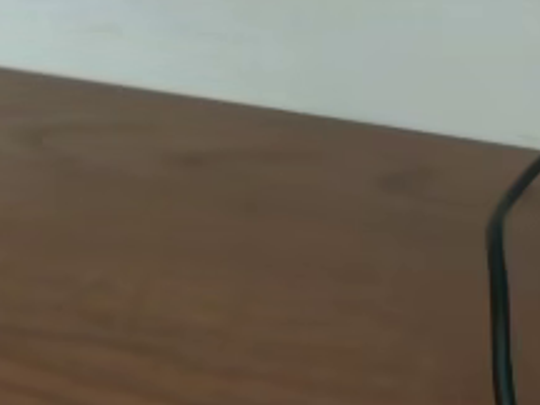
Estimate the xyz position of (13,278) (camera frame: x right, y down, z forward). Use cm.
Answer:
(-12.7, 3.9, 42.0)

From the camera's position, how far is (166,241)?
1.511 ft

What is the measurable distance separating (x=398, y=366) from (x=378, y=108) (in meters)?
0.28

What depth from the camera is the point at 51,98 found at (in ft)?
2.02

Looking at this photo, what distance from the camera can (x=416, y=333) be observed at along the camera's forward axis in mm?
400

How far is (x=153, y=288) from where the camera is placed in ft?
1.38

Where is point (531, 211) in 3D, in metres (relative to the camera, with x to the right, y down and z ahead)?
(0.175, 0.006, 0.526)

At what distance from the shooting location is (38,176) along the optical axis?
0.51m

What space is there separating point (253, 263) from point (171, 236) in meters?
0.05

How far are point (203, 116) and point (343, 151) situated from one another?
0.11 m

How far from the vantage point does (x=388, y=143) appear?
0.60 m

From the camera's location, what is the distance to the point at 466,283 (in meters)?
0.44

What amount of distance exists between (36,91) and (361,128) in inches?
9.61

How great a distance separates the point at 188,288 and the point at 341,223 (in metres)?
0.11

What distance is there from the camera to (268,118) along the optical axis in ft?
2.03

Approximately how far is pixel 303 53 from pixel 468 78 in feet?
0.41

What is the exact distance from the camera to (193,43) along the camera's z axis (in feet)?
2.02

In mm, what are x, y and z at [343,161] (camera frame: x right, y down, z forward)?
(53, -28, 565)
